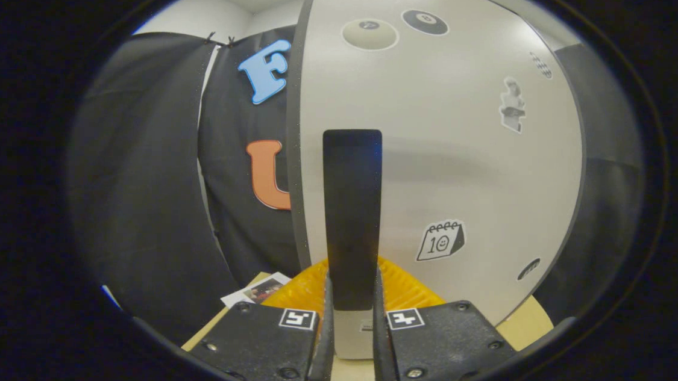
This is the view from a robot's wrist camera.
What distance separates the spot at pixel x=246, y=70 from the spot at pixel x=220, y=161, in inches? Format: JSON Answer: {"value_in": 22.6}
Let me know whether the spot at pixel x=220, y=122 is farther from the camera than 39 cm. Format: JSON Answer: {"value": true}
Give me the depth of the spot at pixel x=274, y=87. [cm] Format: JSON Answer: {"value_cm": 77.1}
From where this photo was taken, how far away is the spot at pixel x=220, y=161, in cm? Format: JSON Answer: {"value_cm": 80.9}
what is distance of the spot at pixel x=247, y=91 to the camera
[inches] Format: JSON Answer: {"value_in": 31.6}
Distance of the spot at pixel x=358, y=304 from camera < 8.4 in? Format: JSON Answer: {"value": true}
